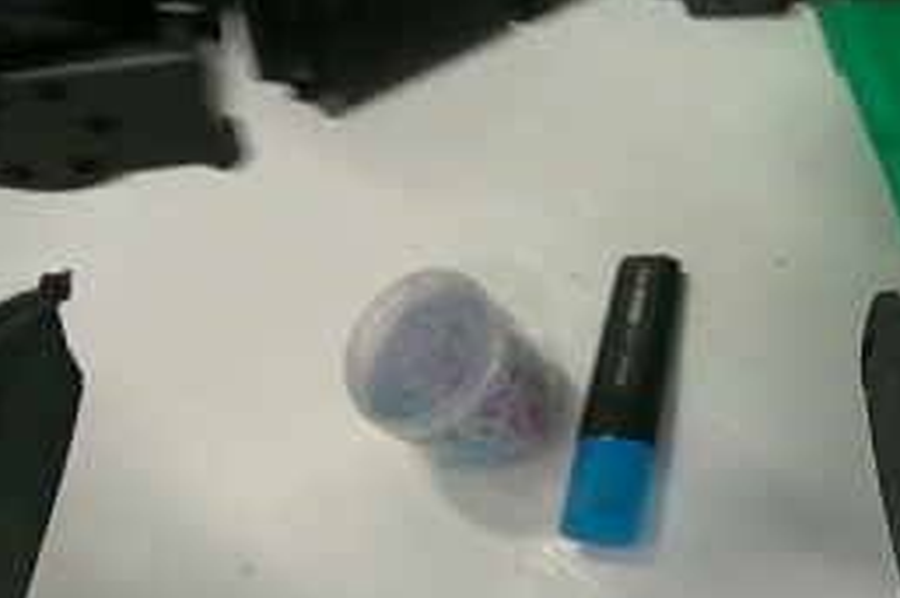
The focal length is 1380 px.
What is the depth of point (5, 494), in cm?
13.0
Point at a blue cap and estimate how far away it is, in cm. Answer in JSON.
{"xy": [607, 501], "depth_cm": 44.1}
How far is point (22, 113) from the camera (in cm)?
28.4
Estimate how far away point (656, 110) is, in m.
0.54
